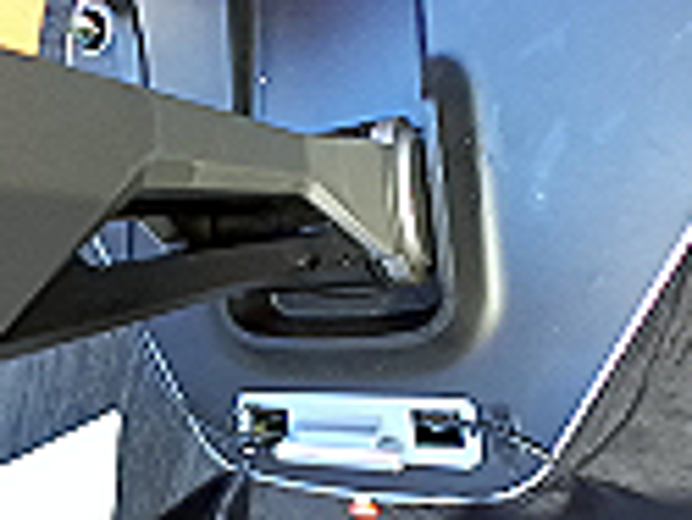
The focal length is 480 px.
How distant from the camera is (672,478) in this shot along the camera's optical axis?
0.627m

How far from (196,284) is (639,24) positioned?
359 millimetres

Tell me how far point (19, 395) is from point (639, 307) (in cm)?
125.3

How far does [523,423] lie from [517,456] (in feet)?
0.085

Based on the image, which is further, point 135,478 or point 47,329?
point 135,478

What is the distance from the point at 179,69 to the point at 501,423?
1.482 feet

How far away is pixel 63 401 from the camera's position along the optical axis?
103.4 centimetres

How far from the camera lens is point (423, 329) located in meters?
0.378

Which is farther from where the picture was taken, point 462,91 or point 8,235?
point 462,91

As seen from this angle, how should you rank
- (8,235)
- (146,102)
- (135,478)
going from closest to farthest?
(8,235)
(146,102)
(135,478)

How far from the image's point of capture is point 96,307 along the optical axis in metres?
0.137

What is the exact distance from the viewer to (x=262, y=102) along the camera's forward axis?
1.607 ft

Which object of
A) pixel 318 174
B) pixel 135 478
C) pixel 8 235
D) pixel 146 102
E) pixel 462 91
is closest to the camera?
pixel 8 235

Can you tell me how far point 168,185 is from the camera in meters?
0.164

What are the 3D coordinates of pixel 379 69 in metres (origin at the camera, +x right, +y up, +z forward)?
(0.030, 0.176, 0.448)

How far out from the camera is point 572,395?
0.362m

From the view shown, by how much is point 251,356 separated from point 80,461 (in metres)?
0.548

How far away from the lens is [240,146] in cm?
19.7

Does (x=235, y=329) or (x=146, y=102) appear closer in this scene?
(x=146, y=102)

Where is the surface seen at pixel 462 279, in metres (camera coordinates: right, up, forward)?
(0.092, -0.015, 0.387)

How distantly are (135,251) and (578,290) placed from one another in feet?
1.401

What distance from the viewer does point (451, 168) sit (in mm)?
394

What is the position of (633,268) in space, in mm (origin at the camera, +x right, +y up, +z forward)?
(202, -6, 348)
